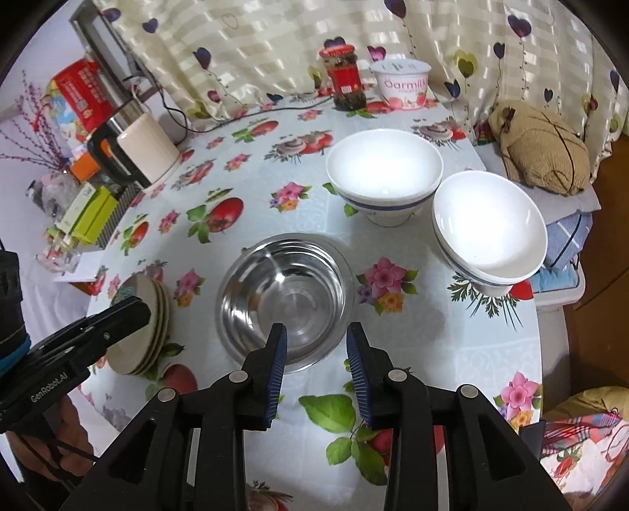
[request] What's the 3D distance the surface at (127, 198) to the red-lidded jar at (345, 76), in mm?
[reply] about 626 millimeters
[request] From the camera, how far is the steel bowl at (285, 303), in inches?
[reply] about 9.3 inches
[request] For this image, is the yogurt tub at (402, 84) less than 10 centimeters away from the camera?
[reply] no
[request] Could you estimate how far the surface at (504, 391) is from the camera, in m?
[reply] about 0.136 meters
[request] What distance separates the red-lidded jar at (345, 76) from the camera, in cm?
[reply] about 33.0 centimeters
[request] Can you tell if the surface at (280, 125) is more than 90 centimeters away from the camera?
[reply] no
